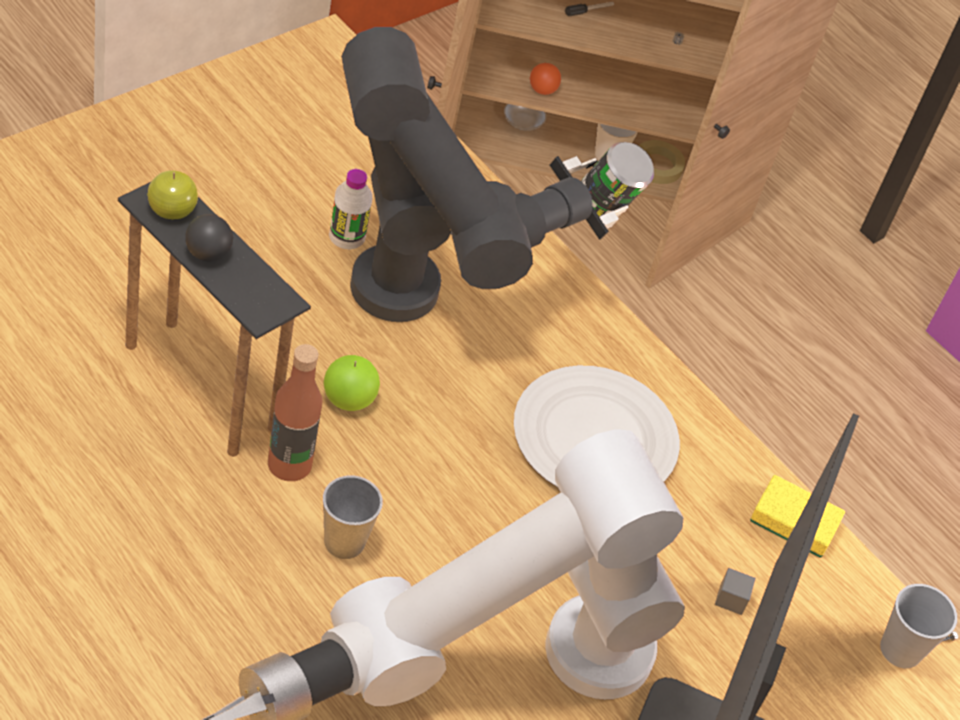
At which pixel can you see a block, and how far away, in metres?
(735, 591), 2.429 metres

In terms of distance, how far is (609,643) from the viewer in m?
2.229

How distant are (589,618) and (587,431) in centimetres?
38.9

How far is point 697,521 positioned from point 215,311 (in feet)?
2.417

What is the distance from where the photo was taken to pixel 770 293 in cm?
395.2

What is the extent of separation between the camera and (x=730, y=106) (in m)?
3.563

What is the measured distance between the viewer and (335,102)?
2952 millimetres

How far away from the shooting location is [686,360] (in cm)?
379.0

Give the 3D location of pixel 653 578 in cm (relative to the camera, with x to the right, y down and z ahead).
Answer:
(20.5, 25.8, 220.0)

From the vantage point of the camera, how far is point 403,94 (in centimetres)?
234.3

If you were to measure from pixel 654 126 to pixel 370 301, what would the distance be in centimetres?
144.7

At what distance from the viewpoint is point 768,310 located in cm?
391.9

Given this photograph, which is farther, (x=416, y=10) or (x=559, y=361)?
(x=416, y=10)

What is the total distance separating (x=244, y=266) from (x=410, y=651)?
528 mm

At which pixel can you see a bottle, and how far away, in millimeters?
[351,211], 2693 millimeters

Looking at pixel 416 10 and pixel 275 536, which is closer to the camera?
pixel 275 536

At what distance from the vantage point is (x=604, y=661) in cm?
232.0

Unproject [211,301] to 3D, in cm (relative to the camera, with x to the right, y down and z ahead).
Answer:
(-38.1, -8.3, 264.6)

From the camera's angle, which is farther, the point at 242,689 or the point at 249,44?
the point at 249,44
